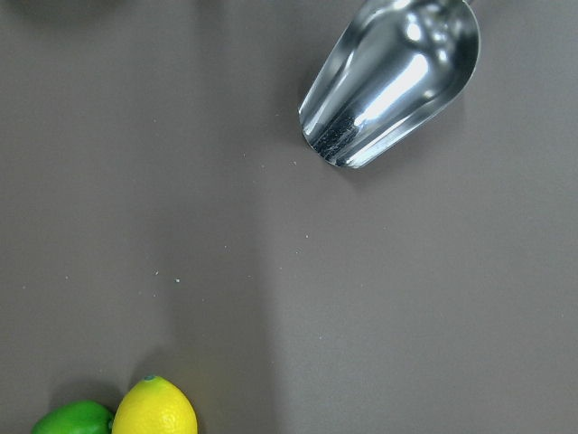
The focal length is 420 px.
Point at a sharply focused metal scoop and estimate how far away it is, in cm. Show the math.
Position in the image: (404, 58)
Edges: (339, 40), (439, 110)
Span in the image = √((439 - 339)² + (110 - 40)²) = 122 px
Physical span ≈ 9.2 cm
Depth = focal length · physical span / span in the image = 420 · 9.2 / 122 = 31.7 cm
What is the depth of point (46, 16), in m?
0.364
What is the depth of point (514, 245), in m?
0.342
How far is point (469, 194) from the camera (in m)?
0.343
